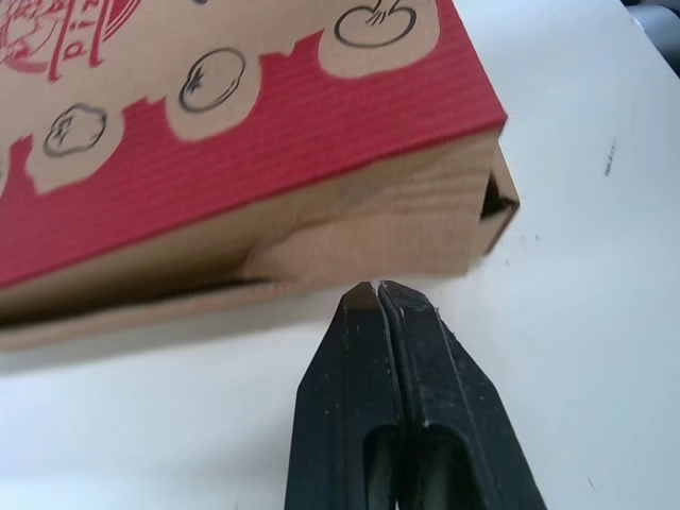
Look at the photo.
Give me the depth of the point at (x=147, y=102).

12.2 cm

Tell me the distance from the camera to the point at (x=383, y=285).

8.9 cm

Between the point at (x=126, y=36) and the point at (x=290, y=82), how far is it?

7.8 cm

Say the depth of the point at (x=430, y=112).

8.4 cm

